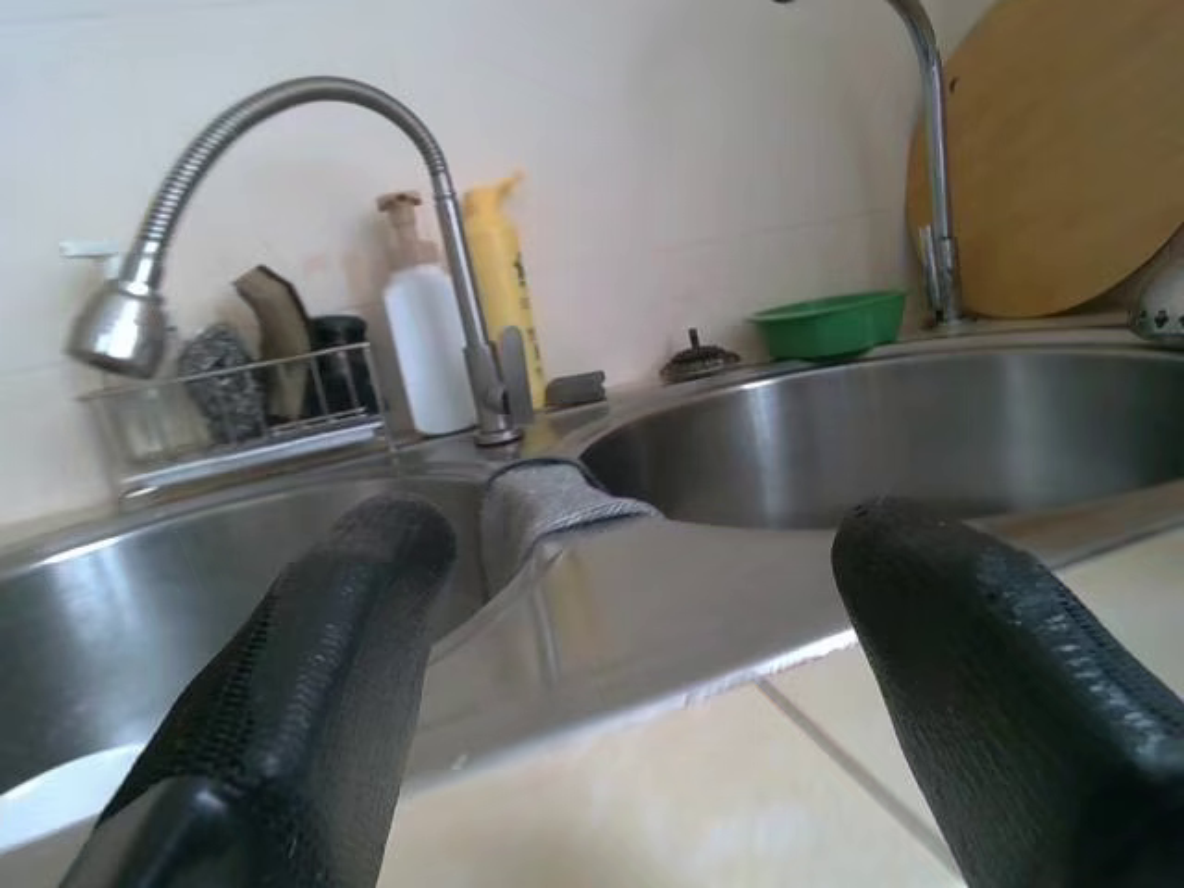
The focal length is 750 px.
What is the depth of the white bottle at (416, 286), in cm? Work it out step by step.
Real span ≈ 18.7 cm
Endpoints: (394, 195), (451, 432)
Span in pixels = √((451 − 394)² + (432 − 195)²) = 244 px
Distance from the camera = focal length × real span ÷ span in pixels = 750 × 18.7 ÷ 244 = 57.5 cm
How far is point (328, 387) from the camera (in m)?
0.568
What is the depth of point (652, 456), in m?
0.573
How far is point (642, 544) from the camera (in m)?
0.306
